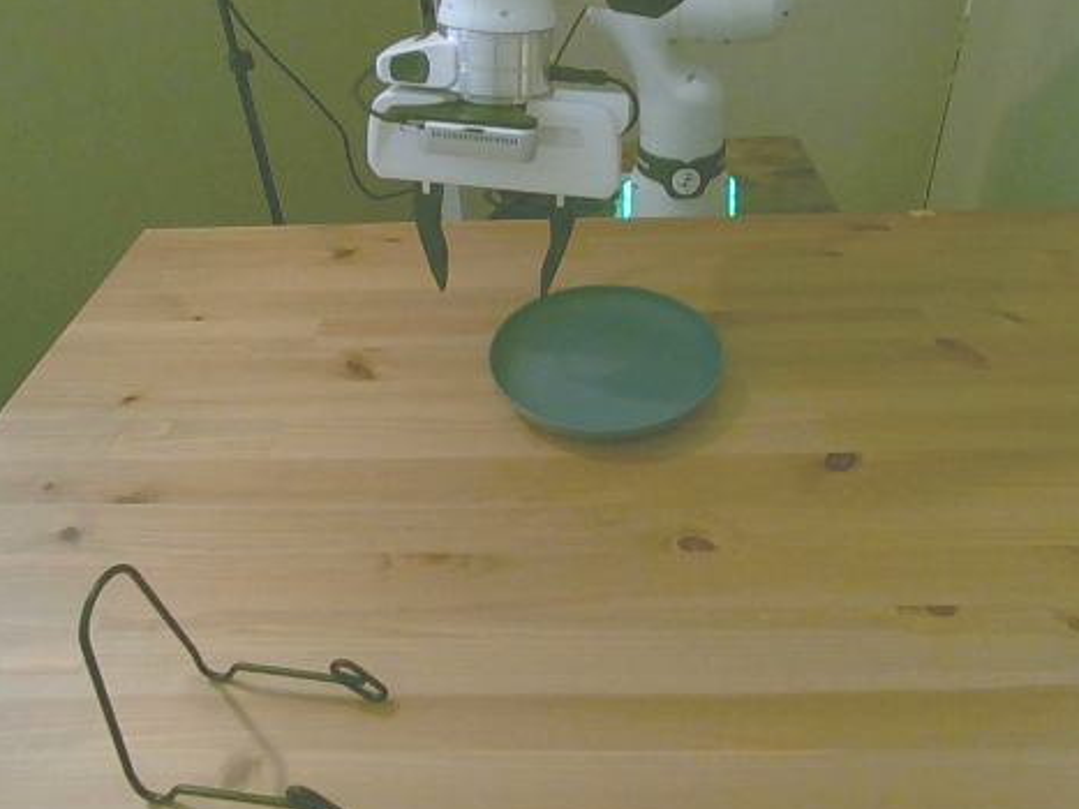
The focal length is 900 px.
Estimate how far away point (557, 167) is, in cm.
69.1
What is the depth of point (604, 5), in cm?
69.8
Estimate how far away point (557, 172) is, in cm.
69.3
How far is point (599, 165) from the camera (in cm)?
68.4
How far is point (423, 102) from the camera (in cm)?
67.8
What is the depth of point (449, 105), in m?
0.681
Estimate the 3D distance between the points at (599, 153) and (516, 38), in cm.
10.7
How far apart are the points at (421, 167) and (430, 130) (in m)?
0.032
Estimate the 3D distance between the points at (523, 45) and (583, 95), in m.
0.064
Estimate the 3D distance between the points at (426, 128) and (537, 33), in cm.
11.8
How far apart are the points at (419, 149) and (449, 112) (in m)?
0.040
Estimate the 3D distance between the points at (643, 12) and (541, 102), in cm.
10.5
